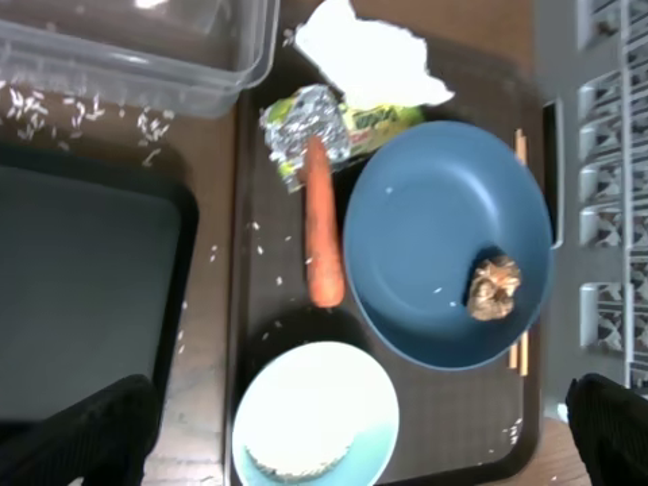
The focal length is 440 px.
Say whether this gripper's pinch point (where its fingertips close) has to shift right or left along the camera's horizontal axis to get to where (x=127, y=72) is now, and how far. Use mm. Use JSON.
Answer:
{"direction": "left", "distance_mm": 117}

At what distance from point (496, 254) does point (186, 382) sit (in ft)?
0.956

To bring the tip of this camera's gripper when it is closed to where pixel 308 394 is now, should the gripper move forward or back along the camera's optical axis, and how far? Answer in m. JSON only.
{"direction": "forward", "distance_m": 0.237}

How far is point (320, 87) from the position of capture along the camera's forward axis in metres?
0.332

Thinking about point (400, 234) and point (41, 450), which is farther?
point (400, 234)

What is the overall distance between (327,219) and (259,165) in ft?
0.334

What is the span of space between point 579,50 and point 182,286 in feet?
1.358

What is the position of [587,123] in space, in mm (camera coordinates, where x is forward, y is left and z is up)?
(386, -246, 112)

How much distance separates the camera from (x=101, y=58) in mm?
238

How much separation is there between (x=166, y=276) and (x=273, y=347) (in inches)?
3.72

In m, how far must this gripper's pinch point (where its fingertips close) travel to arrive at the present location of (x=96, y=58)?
0.230

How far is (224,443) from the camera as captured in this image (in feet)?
1.079

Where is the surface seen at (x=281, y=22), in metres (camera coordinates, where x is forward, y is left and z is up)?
(0.356, 0.033, 0.177)

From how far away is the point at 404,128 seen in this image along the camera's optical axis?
0.372m

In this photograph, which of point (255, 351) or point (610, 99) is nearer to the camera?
point (255, 351)

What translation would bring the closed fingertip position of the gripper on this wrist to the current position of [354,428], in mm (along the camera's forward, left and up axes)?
(244, -16, -110)

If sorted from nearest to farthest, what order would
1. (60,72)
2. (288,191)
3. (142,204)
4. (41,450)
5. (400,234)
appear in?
(41,450)
(60,72)
(142,204)
(288,191)
(400,234)

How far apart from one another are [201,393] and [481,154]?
0.298 m

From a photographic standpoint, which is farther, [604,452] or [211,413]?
[211,413]

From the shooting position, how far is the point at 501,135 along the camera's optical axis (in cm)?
42.5

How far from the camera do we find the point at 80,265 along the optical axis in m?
0.304

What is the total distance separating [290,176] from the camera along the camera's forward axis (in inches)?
13.85

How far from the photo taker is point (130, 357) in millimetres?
309

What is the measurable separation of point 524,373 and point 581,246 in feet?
0.445

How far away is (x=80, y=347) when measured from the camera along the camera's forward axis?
301mm

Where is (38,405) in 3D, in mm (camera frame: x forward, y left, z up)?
(293, 179, -103)

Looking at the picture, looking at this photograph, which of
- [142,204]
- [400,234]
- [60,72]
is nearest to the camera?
[60,72]
